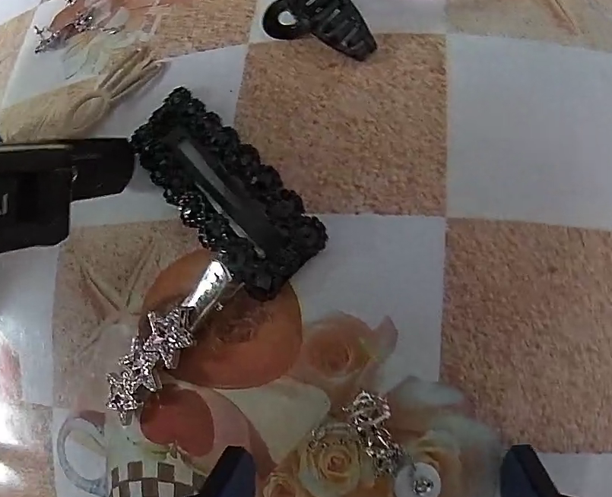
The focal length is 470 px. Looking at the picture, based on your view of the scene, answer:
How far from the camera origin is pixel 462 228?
0.406 ft

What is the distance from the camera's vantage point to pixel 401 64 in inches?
5.46

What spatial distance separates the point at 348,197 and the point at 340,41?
51mm

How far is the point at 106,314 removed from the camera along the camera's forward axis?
14.6cm

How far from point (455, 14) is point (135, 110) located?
115 millimetres

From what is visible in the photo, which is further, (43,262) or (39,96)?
(39,96)

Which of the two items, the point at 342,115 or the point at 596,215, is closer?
the point at 596,215

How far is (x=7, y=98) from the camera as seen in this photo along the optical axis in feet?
0.613

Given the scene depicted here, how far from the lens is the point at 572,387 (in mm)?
107

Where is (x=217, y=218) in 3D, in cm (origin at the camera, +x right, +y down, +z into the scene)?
(-2.5, -0.9, 13.3)

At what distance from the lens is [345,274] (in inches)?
5.07

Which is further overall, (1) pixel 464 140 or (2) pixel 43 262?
(2) pixel 43 262

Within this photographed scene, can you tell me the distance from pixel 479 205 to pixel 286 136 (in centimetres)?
6.1

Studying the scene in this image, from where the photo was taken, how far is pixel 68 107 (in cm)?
17.1

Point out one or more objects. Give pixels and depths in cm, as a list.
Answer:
- silver earring (389,446): 11.6 cm

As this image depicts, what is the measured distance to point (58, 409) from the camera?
145mm

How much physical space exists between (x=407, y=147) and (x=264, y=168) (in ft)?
0.135

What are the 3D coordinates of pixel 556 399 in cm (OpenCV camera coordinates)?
(6.7, 3.9, 10.8)
